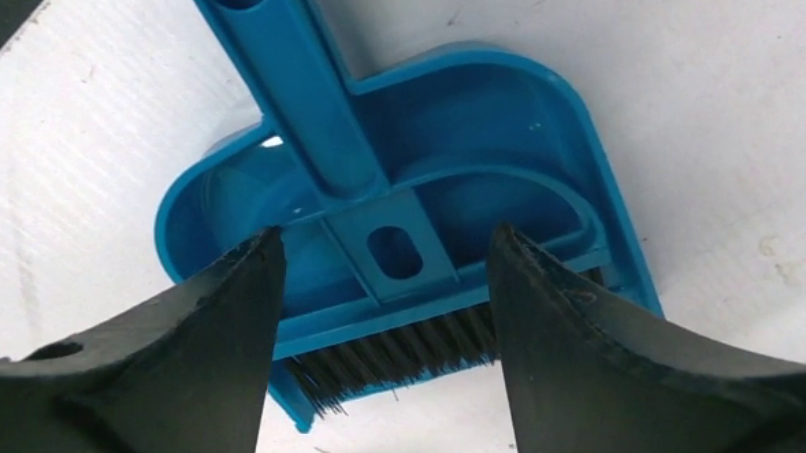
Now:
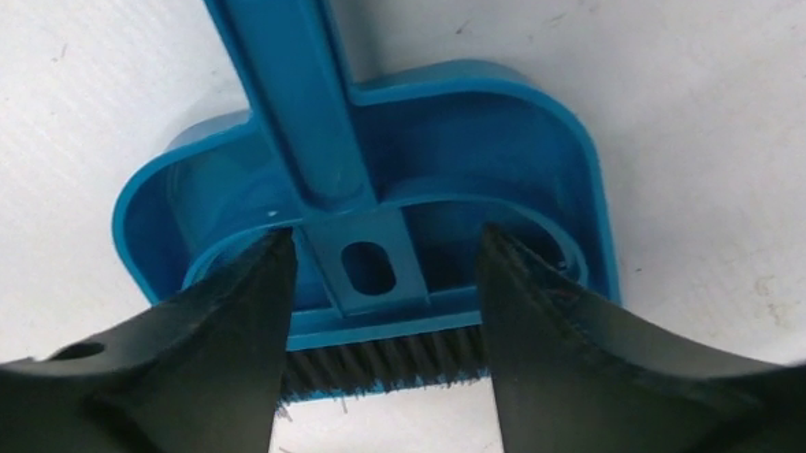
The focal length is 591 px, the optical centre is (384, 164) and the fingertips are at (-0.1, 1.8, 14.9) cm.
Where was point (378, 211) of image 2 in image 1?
[392, 194]
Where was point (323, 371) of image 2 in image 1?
[370, 363]
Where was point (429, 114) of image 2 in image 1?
[425, 94]
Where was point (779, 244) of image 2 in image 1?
[777, 203]
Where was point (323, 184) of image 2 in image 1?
[337, 174]
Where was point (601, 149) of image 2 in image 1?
[596, 118]
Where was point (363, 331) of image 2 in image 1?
[400, 315]
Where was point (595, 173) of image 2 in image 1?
[590, 138]
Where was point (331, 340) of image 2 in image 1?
[371, 328]
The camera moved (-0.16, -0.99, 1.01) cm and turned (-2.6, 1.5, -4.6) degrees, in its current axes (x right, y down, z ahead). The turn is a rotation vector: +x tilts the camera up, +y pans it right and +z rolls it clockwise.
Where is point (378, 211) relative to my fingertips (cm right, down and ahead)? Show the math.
Same point in image 1: (392, 194)
Lens distortion: small
Corrected for the turn = (392, 194) rotated by (2.6, -1.5, 4.6) degrees = (375, 167)
Parallax in y = 167 - 211 = -44 px
Pixels from centre = 167 - 164 = 3 px
Depth = (focal length × move down - pixels from centre × move ahead) / parallax = (591 × (-0.99) - 3 × 1.01) / (-44) = (-585.09 - 3.03) / (-44) = -588.12 / (-44) = 13.4 cm
Right of the camera = (x - centre x) × depth / focal length = (378 - 384) × 13.4 / 591 = -0.1 cm
Down from the camera = (y - centre y) × depth / focal length = (211 - 164) × 13.4 / 591 = 1.1 cm
Offset = (right, down, depth) - fingertips = (-0.1, 1.1, 13.4) - (-0.1, 1.8, 14.9) = (0.0, -0.7, -1.5) cm
Is that point where the fingertips would close? maybe
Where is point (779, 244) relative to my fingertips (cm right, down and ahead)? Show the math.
Same point in image 1: (777, 203)
Lens distortion: small
Corrected for the turn = (777, 203) rotated by (2.6, -1.5, 4.6) degrees = (751, 206)
Parallax in y = 206 - 244 = -38 px
Pixels from centre = 206 - 164 = 42 px
Depth = (focal length × move down - pixels from centre × move ahead) / parallax = (591 × (-0.99) - 42 × 1.01) / (-38) = (-585.09 - 42.42) / (-38) = -627.51 / (-38) = 16.5 cm
Right of the camera ≈ 11.2 cm
Down from the camera ≈ 2.3 cm
Offset = (right, down, depth) - fingertips = (11.2, 2.3, 16.5) - (-0.1, 1.8, 14.9) = (11.3, 0.5, 1.6) cm
Is that point where the fingertips would close? no
